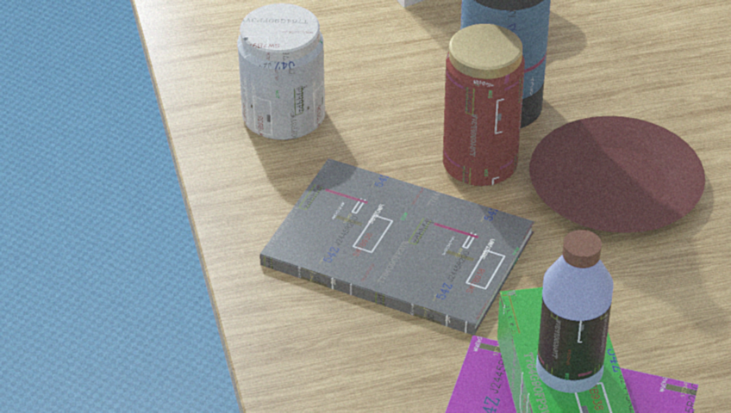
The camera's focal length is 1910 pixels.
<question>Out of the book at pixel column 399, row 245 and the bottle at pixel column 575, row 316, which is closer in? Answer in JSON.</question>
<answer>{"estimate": "bottle"}</answer>
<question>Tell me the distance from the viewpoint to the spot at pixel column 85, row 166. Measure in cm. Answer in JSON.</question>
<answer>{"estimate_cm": 310}</answer>
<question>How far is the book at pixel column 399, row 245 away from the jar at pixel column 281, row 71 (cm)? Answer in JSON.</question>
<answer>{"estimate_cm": 22}</answer>
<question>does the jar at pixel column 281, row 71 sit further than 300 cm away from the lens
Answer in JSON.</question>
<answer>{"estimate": false}</answer>
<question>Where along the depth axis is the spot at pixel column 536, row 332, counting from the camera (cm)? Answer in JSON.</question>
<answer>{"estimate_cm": 162}</answer>
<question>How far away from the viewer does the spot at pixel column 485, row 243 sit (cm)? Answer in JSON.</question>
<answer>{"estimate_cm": 182}</answer>
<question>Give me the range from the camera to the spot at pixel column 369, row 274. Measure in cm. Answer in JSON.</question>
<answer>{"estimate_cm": 179}</answer>
